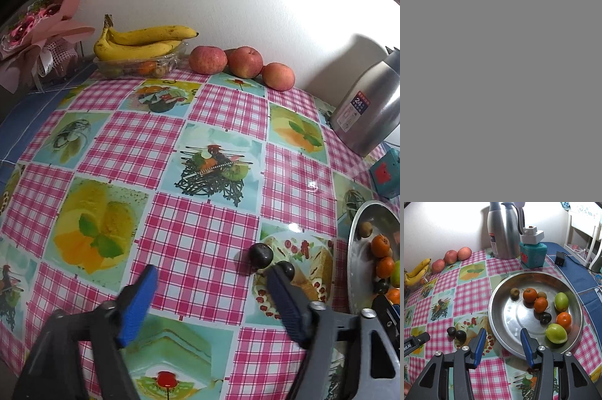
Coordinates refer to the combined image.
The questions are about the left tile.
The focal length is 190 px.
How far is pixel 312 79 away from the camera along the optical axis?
328 millimetres

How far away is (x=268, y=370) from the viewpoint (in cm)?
12.7

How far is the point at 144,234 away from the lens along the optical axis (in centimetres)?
18.8

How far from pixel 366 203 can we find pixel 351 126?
17.5 centimetres

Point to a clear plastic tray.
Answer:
[140, 63]

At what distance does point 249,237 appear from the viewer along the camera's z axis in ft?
0.644

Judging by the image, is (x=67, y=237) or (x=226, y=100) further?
(x=226, y=100)

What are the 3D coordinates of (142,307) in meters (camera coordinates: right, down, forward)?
(-0.030, 0.052, 0.080)

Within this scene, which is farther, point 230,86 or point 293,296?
point 230,86

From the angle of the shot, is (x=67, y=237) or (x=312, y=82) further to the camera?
(x=312, y=82)

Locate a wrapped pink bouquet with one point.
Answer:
[32, 43]

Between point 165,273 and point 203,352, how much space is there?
91mm

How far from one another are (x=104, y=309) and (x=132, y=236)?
12.5cm

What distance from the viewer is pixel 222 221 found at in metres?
0.201

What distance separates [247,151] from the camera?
24.6cm

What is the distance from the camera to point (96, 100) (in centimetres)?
27.4

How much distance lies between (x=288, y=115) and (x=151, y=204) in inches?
11.08

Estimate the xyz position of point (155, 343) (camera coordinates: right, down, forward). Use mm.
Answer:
(-46, 135, 138)

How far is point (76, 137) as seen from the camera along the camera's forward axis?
0.237 m

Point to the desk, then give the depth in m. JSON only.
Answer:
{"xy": [195, 234], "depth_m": 0.193}
